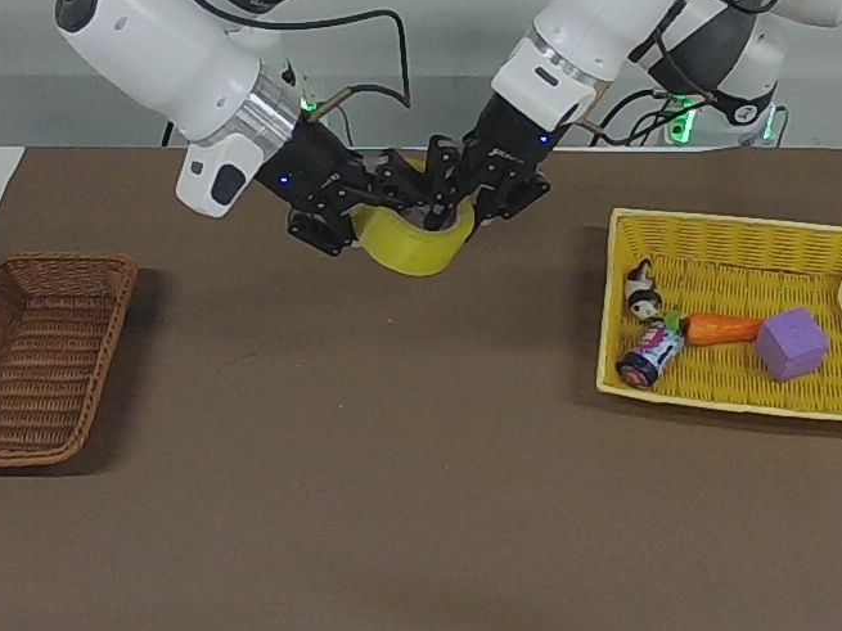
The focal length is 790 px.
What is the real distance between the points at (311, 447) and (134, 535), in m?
0.213
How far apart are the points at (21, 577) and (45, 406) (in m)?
0.204
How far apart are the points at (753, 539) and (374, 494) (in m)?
0.432
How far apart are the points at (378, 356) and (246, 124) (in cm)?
46.3
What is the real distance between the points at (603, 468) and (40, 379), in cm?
70.0
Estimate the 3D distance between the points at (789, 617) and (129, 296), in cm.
87.4
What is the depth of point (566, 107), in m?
0.640
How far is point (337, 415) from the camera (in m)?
0.970
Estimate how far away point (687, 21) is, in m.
0.689
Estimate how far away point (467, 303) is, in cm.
107.3
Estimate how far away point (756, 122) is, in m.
1.331
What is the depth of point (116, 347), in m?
0.970
